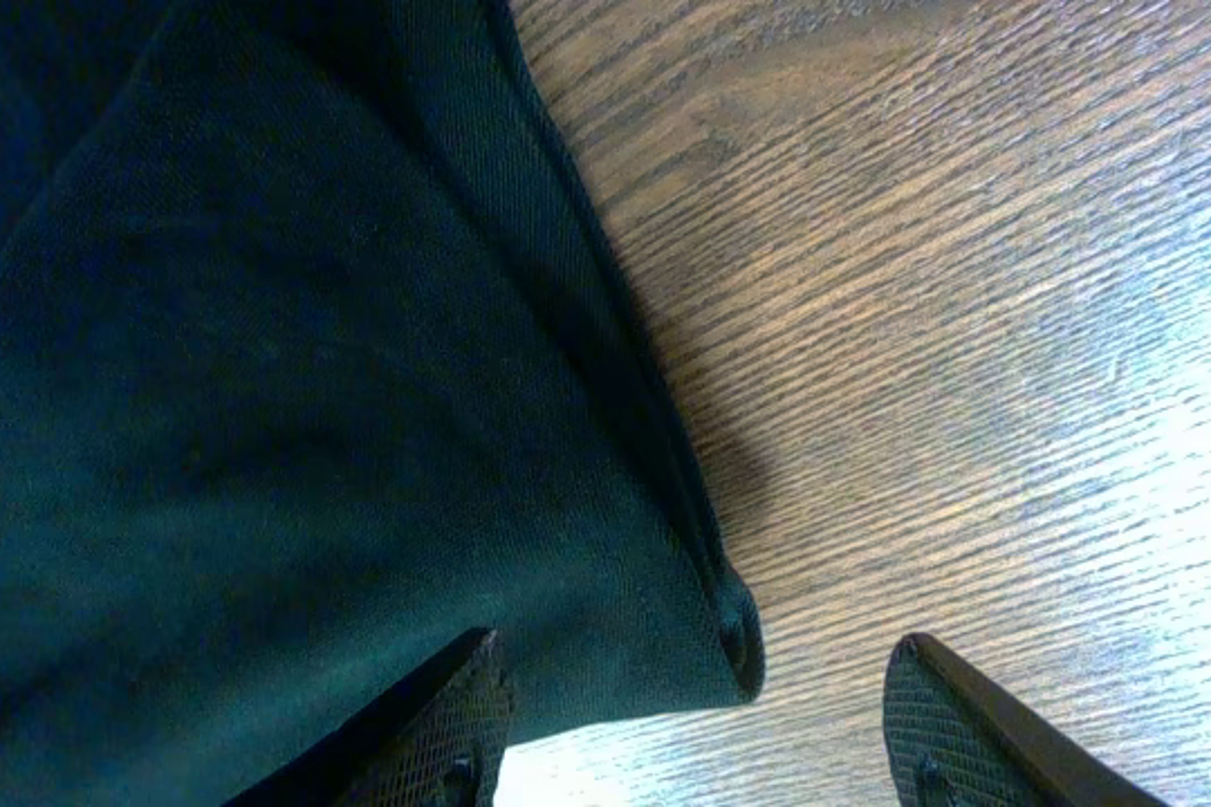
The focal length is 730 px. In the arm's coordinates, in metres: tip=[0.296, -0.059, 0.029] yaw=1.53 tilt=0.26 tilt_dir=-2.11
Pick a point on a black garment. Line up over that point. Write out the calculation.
Black garment: at (339, 460)
Where the gripper would land: (747, 528)
Gap right in the image ≈ -0.085 m
Gap up in the image ≈ 0.006 m
Image right, in the arm's axes = (cos(yaw), sin(yaw)) = (cos(1.53), sin(1.53)) = (0.041, 0.999)
Image up, in the arm's axes = (-sin(yaw), cos(yaw)) = (-0.999, 0.041)
Move = gap right × image right + gap up × image up = -0.085 × (0.041, 0.999) + 0.006 × (-0.999, 0.041) = (-0.009, -0.085) m
New position = tip + move = (0.296, -0.059) + (-0.009, -0.085) = (0.287, -0.144) m
Distance to move = √((-0.009)² + (-0.085)²) = 0.085 m
Lined up before moving (within 0.02 m)? 0.085 ≥ 0.02, so no
